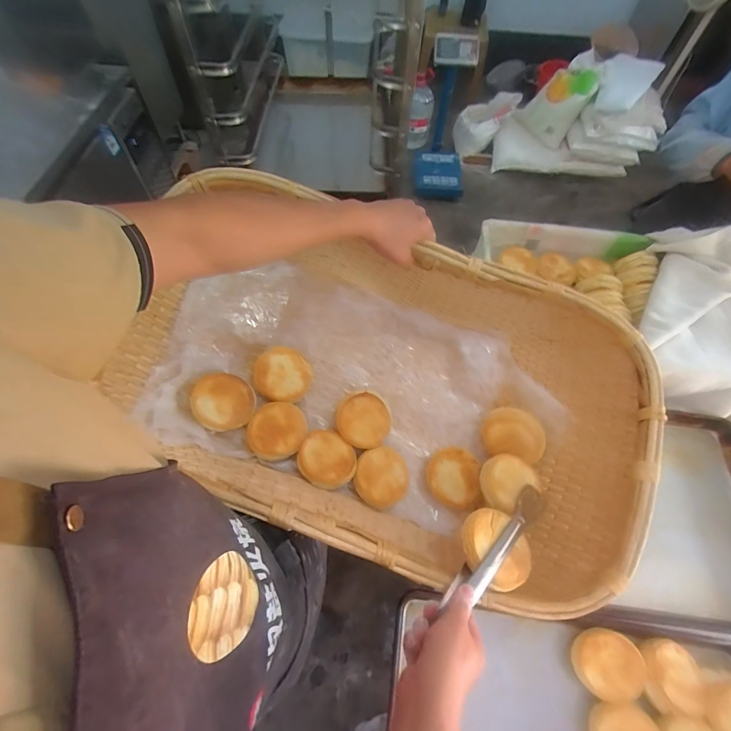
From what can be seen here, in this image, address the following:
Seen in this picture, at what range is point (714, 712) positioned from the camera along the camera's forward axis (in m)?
0.584

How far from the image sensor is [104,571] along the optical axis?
216 millimetres

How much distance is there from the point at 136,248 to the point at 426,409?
1.781ft

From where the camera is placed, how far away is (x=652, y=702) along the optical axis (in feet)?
1.930

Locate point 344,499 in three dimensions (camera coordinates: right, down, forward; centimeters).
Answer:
(-3.5, 22.7, 61.9)

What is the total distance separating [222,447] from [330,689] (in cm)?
113.6

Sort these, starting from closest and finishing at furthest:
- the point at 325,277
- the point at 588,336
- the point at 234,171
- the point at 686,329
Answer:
the point at 234,171, the point at 588,336, the point at 325,277, the point at 686,329

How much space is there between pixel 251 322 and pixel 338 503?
1.157 ft

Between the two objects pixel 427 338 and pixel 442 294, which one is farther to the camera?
pixel 427 338

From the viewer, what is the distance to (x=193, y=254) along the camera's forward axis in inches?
15.53

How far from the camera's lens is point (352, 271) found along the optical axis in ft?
2.303

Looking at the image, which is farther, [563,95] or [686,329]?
[563,95]

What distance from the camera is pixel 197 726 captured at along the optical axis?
26.2 cm

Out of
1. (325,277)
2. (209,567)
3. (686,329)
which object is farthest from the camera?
(686,329)

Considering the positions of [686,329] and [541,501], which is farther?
[686,329]

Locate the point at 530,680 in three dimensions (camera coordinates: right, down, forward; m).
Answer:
(0.303, 0.579, 0.672)

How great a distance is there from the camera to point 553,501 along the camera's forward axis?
0.610 m

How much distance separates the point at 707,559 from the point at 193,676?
923 mm

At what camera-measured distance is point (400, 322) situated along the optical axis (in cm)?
72.6

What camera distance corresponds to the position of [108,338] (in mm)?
297

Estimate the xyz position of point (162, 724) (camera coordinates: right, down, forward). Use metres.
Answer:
(-0.124, 0.220, 0.224)

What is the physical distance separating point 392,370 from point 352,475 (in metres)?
0.222

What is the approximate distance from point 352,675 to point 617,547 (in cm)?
116.7
